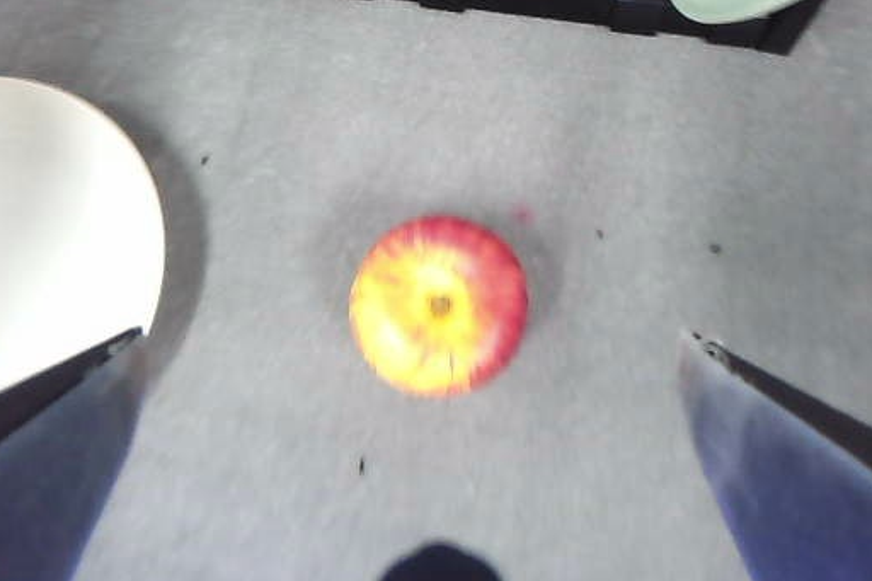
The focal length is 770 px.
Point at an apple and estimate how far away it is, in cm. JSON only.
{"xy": [438, 297], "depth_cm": 29.2}
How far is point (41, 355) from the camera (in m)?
0.345
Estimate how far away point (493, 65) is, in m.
0.395
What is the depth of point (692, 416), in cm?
11.9
